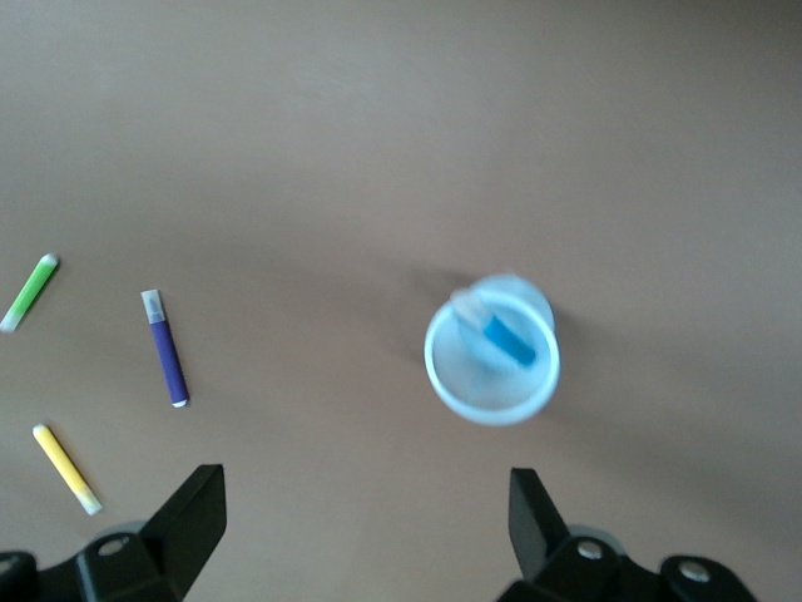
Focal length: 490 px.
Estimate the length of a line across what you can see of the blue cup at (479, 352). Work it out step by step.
True size ≈ 8.9 cm
Edge pixels: (426, 361), (557, 341)
Apparent size = √((557 - 426)² + (361 - 341)²) = 133 px
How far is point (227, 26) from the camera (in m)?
0.440
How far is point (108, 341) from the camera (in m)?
0.562
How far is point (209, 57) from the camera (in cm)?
45.1
